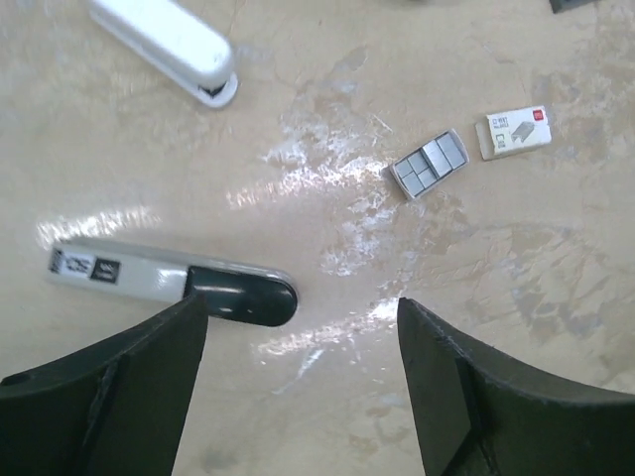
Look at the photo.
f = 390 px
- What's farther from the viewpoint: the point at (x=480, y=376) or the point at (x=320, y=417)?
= point at (x=320, y=417)
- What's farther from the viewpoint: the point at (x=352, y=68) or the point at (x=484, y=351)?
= point at (x=352, y=68)
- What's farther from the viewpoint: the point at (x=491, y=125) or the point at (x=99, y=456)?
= point at (x=491, y=125)
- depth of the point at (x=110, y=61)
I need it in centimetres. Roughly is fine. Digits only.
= 26
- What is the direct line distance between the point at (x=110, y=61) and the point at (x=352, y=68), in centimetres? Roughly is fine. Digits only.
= 17
